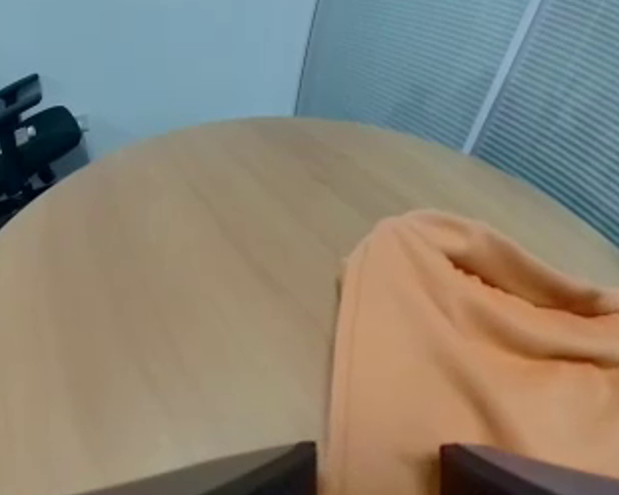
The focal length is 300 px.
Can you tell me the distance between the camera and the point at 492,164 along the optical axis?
33.85 inches

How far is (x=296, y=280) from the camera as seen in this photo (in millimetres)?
215

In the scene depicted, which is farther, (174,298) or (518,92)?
(518,92)

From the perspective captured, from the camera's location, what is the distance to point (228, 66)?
1.480 meters

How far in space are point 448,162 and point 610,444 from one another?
0.512 metres

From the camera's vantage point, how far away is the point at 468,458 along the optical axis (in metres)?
0.066

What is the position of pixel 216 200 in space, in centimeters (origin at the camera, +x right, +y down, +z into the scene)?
(-8.5, -4.3, 28.2)

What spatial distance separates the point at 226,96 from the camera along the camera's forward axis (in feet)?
5.177

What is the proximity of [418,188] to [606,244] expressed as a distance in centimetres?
45.5

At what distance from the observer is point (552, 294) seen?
148 mm

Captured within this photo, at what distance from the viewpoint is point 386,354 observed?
0.121m

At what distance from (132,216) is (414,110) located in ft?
3.548

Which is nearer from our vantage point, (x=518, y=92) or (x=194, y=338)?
(x=194, y=338)

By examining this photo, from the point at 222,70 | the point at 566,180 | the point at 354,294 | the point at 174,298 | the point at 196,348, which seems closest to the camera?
the point at 354,294

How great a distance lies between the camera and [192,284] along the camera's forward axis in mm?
200

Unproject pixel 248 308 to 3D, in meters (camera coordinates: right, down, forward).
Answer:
(-0.039, 0.037, 0.190)

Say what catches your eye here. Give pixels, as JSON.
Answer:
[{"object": "cloth", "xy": [512, 368]}]

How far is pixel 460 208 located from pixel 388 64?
1012 mm
